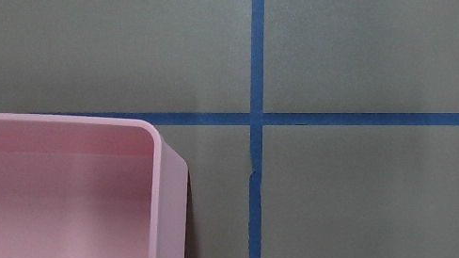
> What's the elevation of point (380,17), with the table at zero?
About 0 mm
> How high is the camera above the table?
About 352 mm
